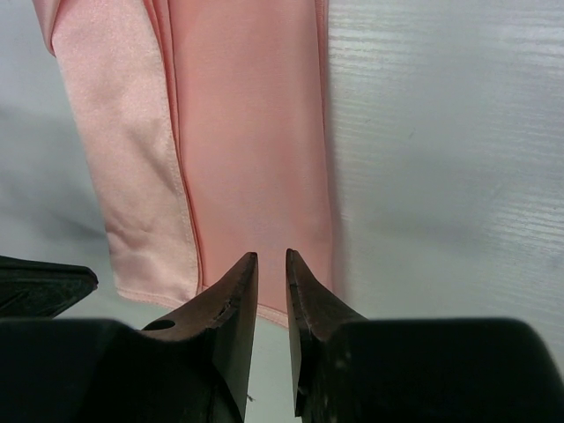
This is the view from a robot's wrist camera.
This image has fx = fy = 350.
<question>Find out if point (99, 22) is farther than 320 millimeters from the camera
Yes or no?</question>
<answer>No</answer>
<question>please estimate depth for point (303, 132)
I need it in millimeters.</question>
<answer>174 millimeters</answer>
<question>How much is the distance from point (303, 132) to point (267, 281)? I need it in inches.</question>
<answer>3.7 inches</answer>
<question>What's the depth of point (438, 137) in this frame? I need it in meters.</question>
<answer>0.152 meters</answer>
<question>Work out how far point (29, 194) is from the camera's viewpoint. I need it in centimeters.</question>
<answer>29.9 centimeters</answer>
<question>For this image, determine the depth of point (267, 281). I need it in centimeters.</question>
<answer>21.7 centimeters</answer>
